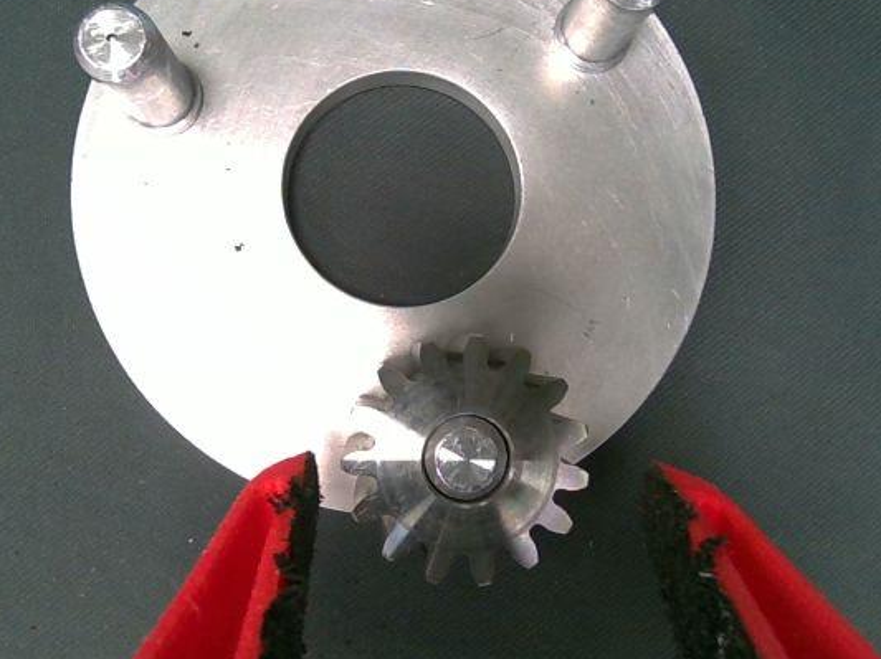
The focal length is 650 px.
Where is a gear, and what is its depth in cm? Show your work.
Location: (460, 455)
Opposite edges: (461, 352), (468, 560)
Apparent size = √((468 − 461)² + (560 − 352)²) = 208 px
Actual size ≈ 3.5 cm
Distance = focal length × actual size ÷ apparent size = 650 × 3.5 ÷ 208 = 10.9 cm
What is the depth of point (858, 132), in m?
0.149
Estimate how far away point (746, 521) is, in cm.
7.7
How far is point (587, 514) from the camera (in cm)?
13.9
